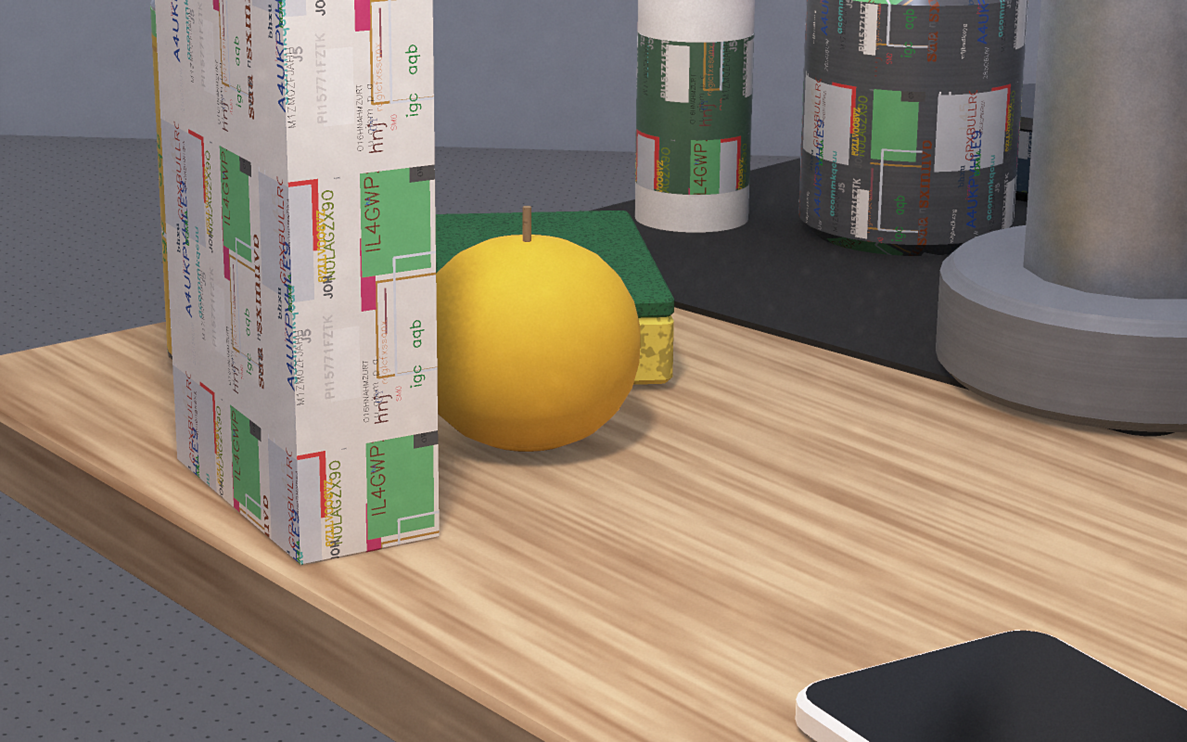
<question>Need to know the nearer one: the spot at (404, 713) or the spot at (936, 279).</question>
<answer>the spot at (404, 713)</answer>
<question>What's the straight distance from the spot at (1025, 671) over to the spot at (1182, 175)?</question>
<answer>22.7 cm</answer>
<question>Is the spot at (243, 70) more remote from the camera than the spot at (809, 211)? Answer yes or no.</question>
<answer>no</answer>
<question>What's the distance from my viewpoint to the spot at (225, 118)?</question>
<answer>61.9 cm</answer>
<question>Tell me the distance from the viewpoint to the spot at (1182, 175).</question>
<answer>71.7 cm</answer>
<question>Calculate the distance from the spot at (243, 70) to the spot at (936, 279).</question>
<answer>34.7 cm</answer>
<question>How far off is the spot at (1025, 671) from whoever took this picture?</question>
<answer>54.6 cm</answer>
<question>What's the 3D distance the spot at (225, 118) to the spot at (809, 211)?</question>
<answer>35.0 cm</answer>
